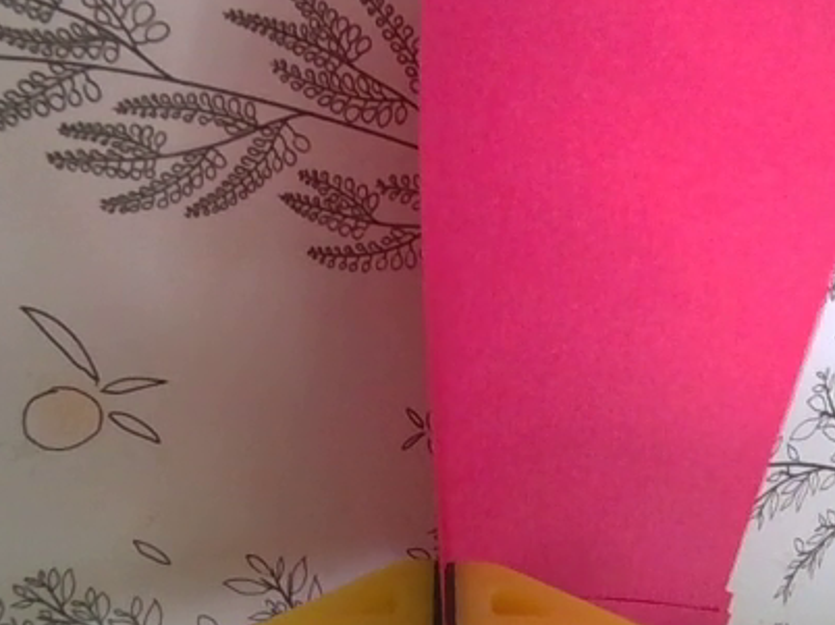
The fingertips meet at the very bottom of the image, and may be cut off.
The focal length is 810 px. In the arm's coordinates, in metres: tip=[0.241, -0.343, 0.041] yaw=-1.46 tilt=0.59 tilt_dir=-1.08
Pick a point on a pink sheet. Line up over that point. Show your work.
Pink sheet: at (659, 69)
Spot straight below the gripper: (345, 510)
Error right in the picture ≈ 0.054 m
Error up in the picture ≈ 0.060 m
Picture right, in the arm's axes = (cos(yaw), sin(yaw)) = (cos(-1.46), sin(-1.46)) = (0.111, -0.994)
Picture up, in the arm's axes = (-sin(yaw), cos(yaw)) = (0.994, 0.111)
Move = error right · picture right + error up · picture up = 0.054 · (0.111, -0.994) + 0.060 · (0.994, 0.111) = (0.066, -0.047) m
Target = tip + move = (0.241, -0.343) + (0.066, -0.047) = (0.307, -0.390) m
Length of the move = √(0.066² + (-0.047)²) = 0.081 m
Lined up already (within 0.02 m)? 0.081 ≥ 0.02, so no
